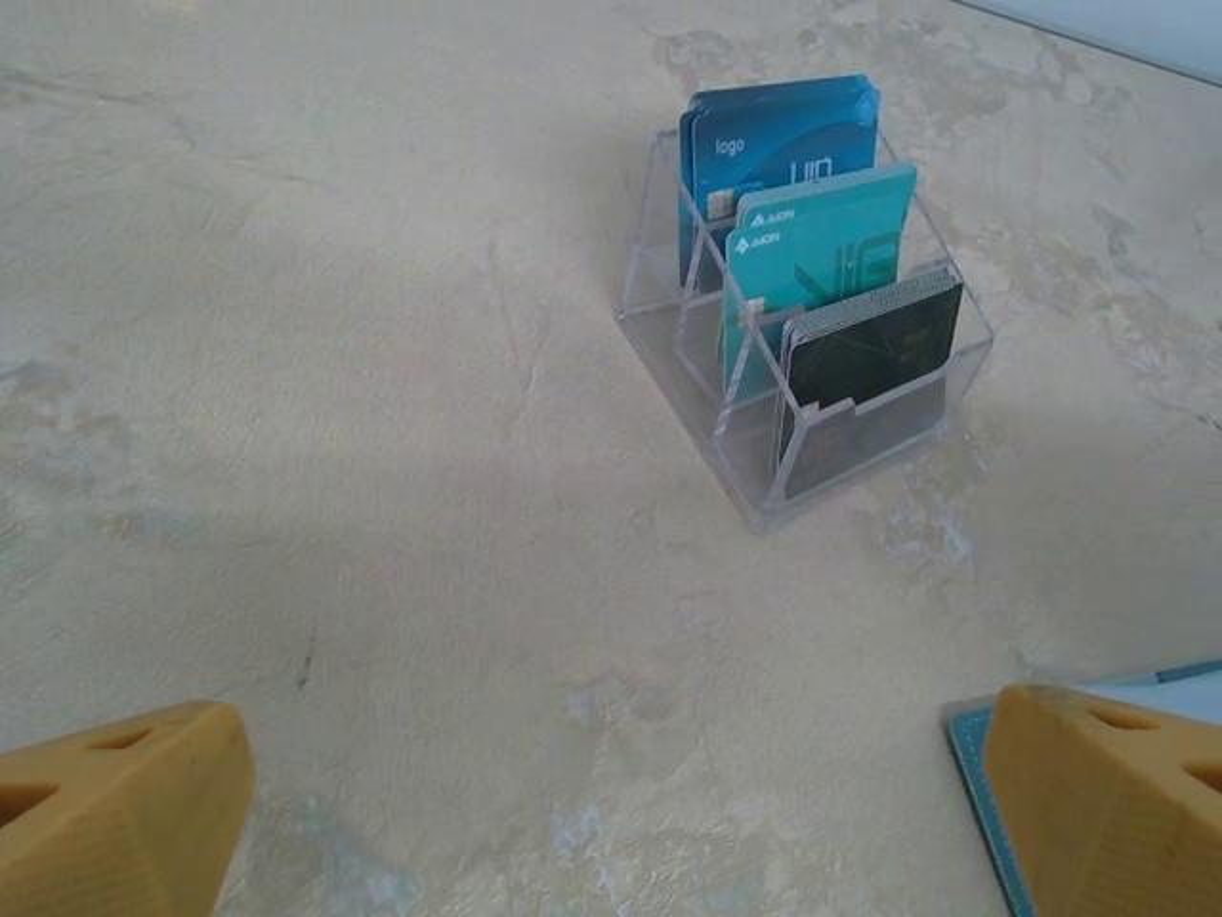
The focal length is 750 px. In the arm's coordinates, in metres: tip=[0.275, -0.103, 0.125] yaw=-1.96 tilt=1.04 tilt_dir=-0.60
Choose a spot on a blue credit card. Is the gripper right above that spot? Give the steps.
Blue credit card: at (772, 138)
Spot straight below the gripper: (463, 813)
Offset right in the picture ~ 0.069 m
Offset up in the picture ~ 0.196 m
Picture right, in the arm's axes = (cos(yaw), sin(yaw)) = (cos(-1.96), sin(-1.96)) = (-0.379, -0.925)
Picture up, in the arm's axes = (-sin(yaw), cos(yaw)) = (0.925, -0.379)
Move = offset right * picture right + offset up * picture up = 0.069 * (-0.379, -0.925) + 0.196 * (0.925, -0.379) = (0.155, -0.138) m
Target = tip + move = (0.275, -0.103) + (0.155, -0.138) = (0.430, -0.241) m
Length of the move = sqrt(0.155**2 + (-0.138)**2) = 0.208 m
Lined up (within 0.02 m)? 0.208 >= 0.02, so no
